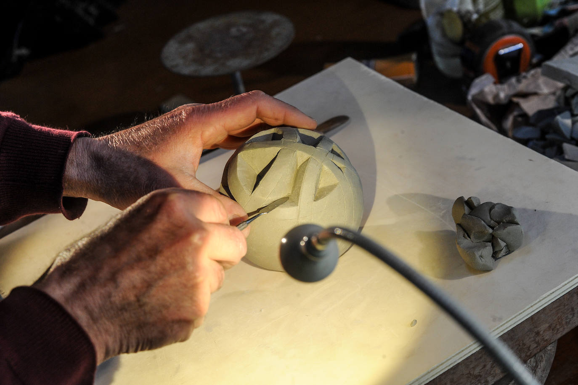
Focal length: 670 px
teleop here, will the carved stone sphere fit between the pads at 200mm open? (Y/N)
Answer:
Y
